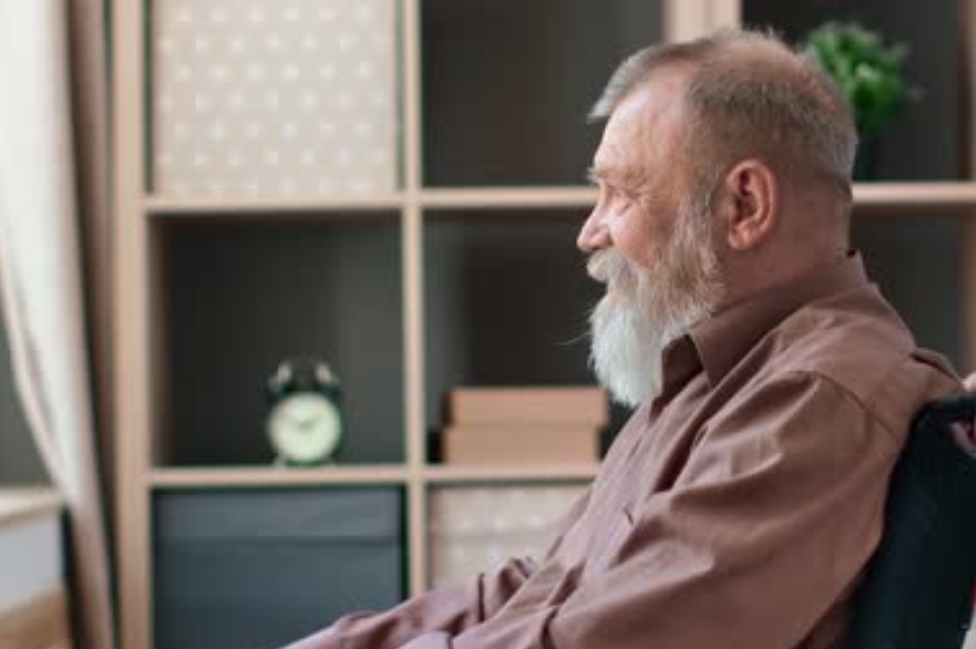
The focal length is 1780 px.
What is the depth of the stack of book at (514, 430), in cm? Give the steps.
Edge pixels: (444, 425), (604, 424)
Actual size ≈ 26.9 cm
Apparent size = √((604 - 444)² + (425 - 424)²) = 160 px
Depth = focal length × actual size / apparent size = 1780 × 26.9 / 160 = 299.3 cm
